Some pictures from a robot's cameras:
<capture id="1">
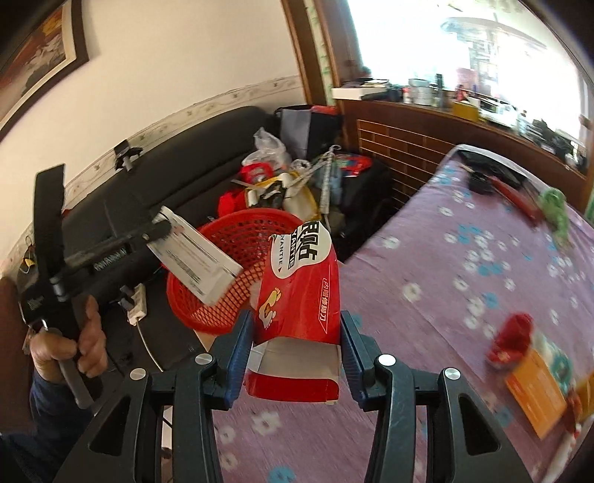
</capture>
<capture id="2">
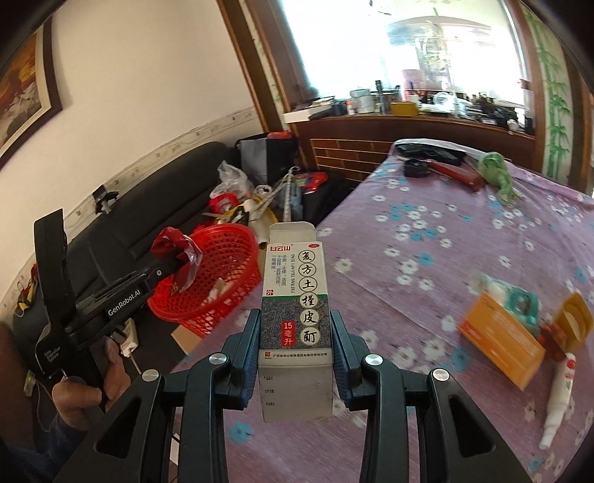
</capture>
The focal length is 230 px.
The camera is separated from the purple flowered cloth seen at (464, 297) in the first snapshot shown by 0.215 meters.
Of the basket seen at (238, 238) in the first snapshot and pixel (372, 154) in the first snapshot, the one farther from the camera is pixel (372, 154) in the first snapshot.
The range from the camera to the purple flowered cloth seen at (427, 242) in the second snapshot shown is 0.292 meters.
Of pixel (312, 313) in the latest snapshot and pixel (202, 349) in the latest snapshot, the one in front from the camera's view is pixel (312, 313) in the latest snapshot.
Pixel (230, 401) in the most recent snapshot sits 0.061 meters from the camera.
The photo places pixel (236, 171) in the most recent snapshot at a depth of 1.064 meters.
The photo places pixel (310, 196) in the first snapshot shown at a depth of 0.827 meters.
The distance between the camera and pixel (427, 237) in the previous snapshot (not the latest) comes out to 0.290 meters.
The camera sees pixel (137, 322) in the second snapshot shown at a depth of 0.835 meters.
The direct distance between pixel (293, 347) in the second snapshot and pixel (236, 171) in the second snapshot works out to 1.114 meters.
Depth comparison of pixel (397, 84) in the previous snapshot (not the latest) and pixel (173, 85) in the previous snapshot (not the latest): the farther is pixel (173, 85) in the previous snapshot (not the latest).
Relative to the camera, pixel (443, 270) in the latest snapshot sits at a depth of 0.247 meters.
